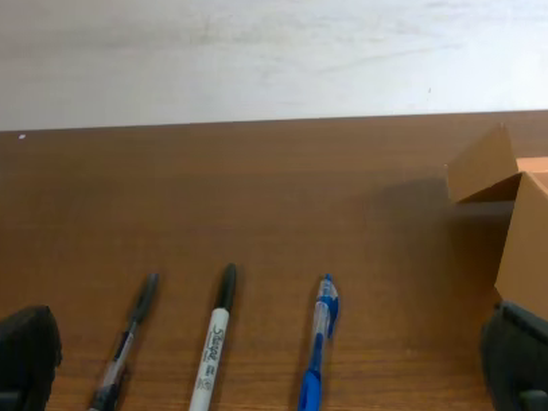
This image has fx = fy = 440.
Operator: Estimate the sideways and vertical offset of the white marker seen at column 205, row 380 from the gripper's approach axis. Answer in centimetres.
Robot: left: 4.3 centimetres, down: 15.8 centimetres
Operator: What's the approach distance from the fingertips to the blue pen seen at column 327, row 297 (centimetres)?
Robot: 17.5 centimetres
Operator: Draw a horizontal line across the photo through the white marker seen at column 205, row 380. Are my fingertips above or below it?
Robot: above
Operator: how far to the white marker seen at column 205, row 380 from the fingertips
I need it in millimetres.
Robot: 197 millimetres
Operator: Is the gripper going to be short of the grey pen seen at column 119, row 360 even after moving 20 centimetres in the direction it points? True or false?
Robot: false
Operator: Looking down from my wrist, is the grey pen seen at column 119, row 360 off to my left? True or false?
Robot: true
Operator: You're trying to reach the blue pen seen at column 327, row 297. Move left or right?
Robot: right
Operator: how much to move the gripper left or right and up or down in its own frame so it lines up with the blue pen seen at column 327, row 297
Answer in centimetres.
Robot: right: 3.8 centimetres, down: 14.9 centimetres
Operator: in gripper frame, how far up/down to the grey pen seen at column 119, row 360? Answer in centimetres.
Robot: down: 16.5 centimetres
